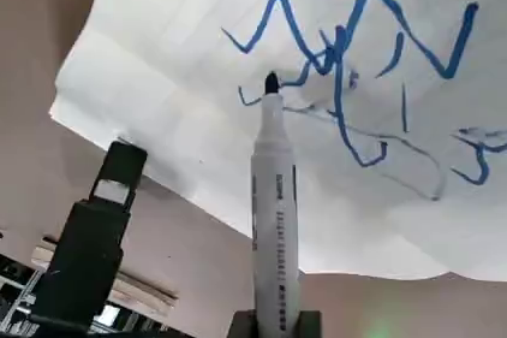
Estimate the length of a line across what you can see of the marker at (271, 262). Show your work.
Physical span: about 1.3 cm
Endpoints: (254, 263), (297, 262)
Span in pixels = sqrt((297 - 254)^2 + (263 - 262)^2) = 43 px
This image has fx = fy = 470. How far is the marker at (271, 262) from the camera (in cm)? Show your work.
Distance from the camera = focal length * physical span / span in pixels = 470 * 1.3 / 43 = 14.2 cm
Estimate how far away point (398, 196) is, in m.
0.20
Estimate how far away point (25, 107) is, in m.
0.29
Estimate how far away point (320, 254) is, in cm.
30.2
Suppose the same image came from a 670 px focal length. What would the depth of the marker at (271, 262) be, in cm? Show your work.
Distance from the camera = focal length * physical span / span in pixels = 670 * 1.3 / 43 = 20.3 cm
